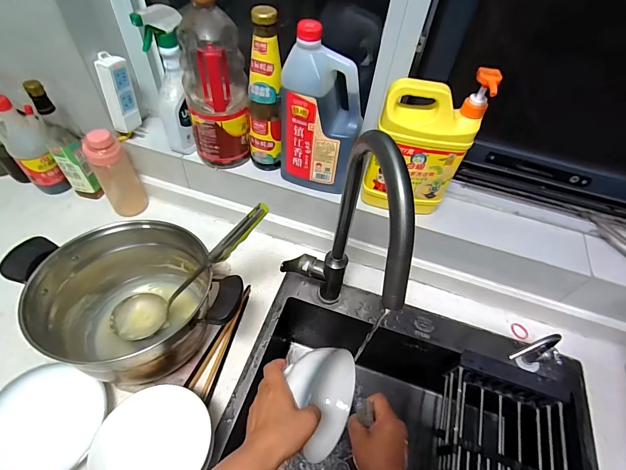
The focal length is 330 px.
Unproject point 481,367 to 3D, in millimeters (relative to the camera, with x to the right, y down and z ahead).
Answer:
(301, 240, 594)

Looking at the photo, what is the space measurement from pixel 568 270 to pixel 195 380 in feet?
2.16

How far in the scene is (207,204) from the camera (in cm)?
75.4

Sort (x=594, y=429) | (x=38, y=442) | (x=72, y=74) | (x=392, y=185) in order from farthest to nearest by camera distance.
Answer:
(x=72, y=74)
(x=594, y=429)
(x=38, y=442)
(x=392, y=185)

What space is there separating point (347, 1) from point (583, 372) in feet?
2.60

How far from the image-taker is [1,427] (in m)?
0.44

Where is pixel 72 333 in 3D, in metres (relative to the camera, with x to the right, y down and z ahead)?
(-0.381, 0.158, 0.507)

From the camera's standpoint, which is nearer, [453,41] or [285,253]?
[453,41]

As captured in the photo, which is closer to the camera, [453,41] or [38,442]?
[38,442]

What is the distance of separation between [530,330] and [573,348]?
0.252 ft

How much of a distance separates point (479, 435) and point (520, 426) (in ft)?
0.28

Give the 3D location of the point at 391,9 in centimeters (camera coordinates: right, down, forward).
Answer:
(11.4, -33.1, 52.3)

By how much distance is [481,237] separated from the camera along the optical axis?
633 mm

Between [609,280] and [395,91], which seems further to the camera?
[609,280]

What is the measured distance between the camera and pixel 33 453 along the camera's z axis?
43.5cm

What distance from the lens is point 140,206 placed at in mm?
755

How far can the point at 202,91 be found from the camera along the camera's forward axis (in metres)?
0.57

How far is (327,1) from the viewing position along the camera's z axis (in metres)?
0.63

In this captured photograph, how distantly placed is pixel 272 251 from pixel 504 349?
493 mm

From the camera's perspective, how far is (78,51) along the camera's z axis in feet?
1.90

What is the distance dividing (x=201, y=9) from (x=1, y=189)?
25.81 inches

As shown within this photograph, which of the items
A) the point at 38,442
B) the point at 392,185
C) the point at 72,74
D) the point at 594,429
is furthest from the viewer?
the point at 72,74

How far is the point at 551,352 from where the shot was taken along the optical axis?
0.57m
